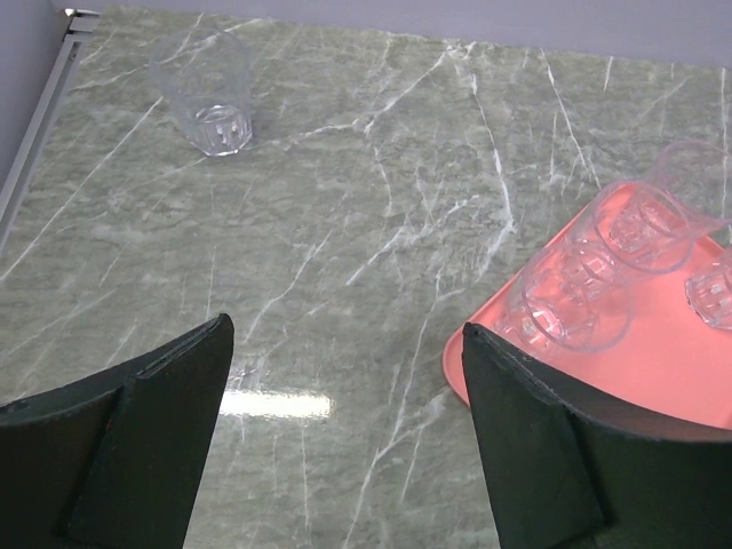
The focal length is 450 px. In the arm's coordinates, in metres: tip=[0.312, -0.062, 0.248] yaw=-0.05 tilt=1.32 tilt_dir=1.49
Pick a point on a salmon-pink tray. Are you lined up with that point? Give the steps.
Salmon-pink tray: at (669, 366)
Going straight down, the gripper lands at: (328, 422)
Error right in the image ≈ 0.306 m
Error up in the image ≈ 0.054 m
Image right, in the arm's axes = (cos(yaw), sin(yaw)) = (cos(-0.05), sin(-0.05)) = (0.999, -0.050)
Image up, in the arm's axes = (-sin(yaw), cos(yaw)) = (0.050, 0.999)
Move = error right · image right + error up · image up = 0.306 · (0.999, -0.050) + 0.054 · (0.050, 0.999) = (0.308, 0.039) m
Target = tip + move = (0.312, -0.062) + (0.308, 0.039) = (0.620, -0.023) m
Distance to move = √(0.308² + 0.039²) = 0.310 m
Lined up (within 0.02 m)? 0.310 ≥ 0.02, so no
